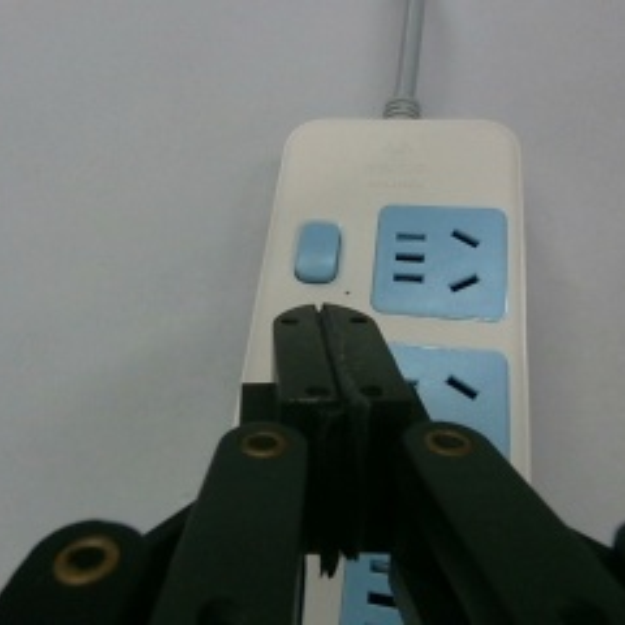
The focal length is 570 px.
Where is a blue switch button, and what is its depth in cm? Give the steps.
Position in the image: (321, 238)
Opposite edges: (298, 252), (339, 252)
Size in the image = 339 - 298 = 41 px
Real size: about 1.1 cm
Depth = focal length * real size / size in the image = 570 * 1.1 / 41 = 15.3 cm
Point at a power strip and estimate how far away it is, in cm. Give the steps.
Position in the image: (394, 243)
Opposite edges: (259, 298), (524, 298)
Size in the image = 524 - 259 = 265 px
Real size: about 6.9 cm
Depth = focal length * real size / size in the image = 570 * 6.9 / 265 = 14.8 cm
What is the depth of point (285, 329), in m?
0.099
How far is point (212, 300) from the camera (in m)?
0.192
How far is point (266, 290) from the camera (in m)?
0.156
